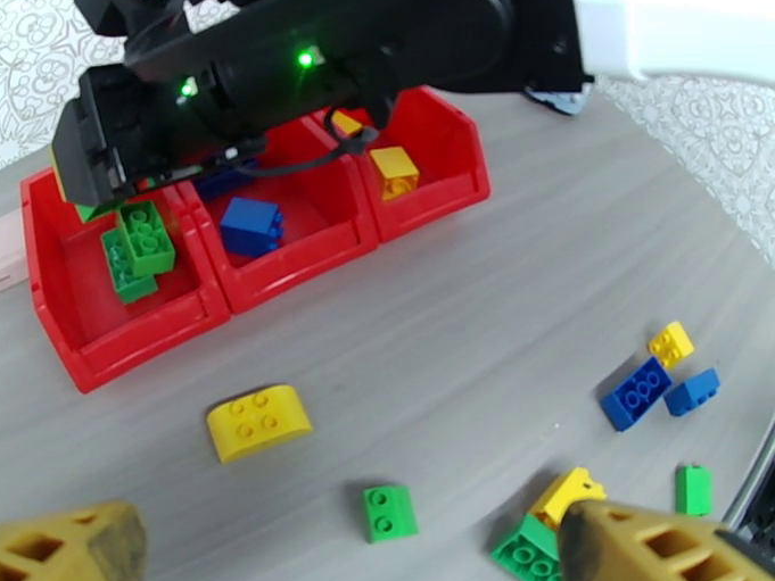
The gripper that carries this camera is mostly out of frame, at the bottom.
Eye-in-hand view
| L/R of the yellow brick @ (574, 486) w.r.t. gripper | Right. |
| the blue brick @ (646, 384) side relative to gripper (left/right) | Right. |
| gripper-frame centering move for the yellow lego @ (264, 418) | Left by 4.8 centimeters, down by 10.8 centimeters. |
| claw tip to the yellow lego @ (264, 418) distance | 20.4 centimeters. |
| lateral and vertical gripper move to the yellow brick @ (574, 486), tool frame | Right by 14.6 centimeters, down by 13.4 centimeters. |
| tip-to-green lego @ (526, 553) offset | Right by 11.3 centimeters, down by 16.3 centimeters, forward by 9.1 centimeters. |
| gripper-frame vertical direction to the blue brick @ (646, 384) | Down. |
